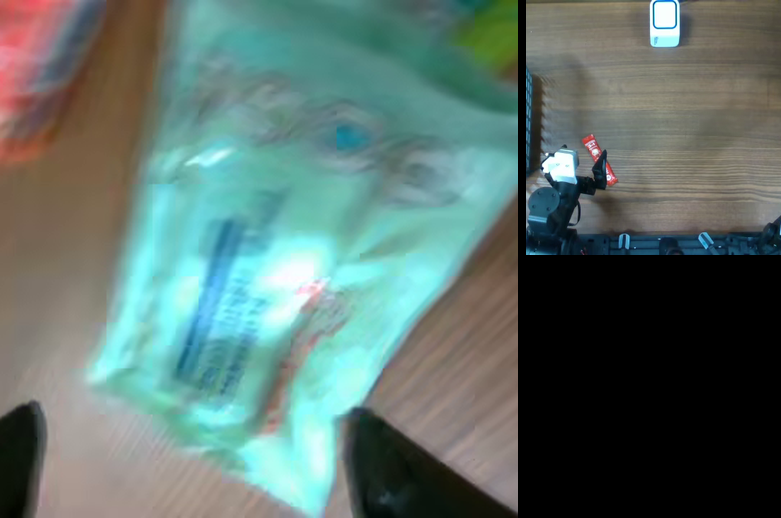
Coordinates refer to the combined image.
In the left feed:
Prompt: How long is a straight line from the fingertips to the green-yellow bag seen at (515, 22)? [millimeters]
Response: 110 millimeters.

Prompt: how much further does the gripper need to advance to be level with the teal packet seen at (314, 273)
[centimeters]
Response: 2.7 centimeters.

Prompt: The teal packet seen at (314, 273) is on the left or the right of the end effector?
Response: Right.

